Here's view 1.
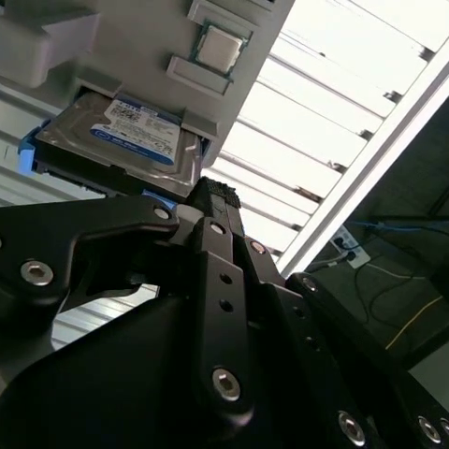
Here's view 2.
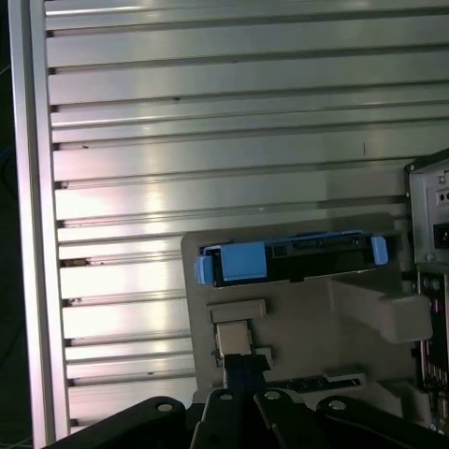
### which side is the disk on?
right

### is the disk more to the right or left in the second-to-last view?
left

